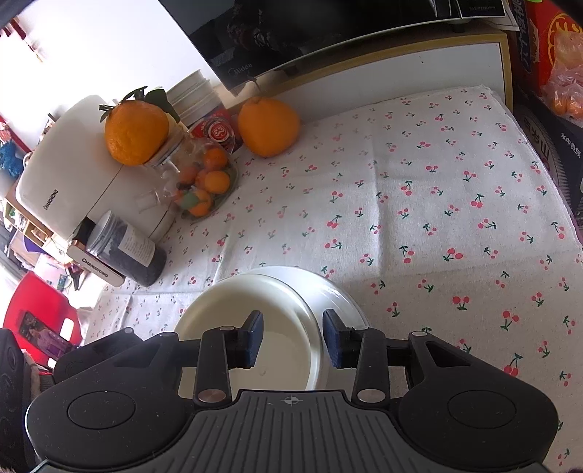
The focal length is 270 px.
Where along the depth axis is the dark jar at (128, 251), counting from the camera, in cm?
34.6
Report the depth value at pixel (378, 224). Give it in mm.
255
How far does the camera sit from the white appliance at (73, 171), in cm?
30.5
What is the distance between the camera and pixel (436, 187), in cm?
24.5
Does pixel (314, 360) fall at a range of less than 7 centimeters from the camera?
no
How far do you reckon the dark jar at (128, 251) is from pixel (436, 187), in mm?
406
